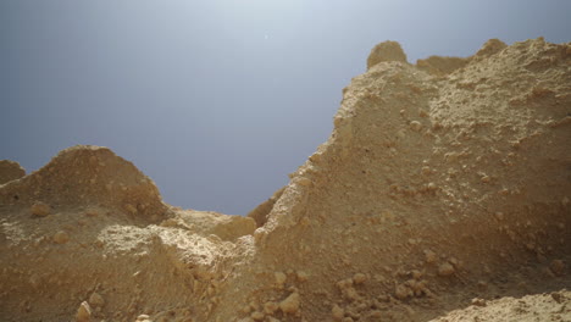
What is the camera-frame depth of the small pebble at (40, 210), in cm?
572.7
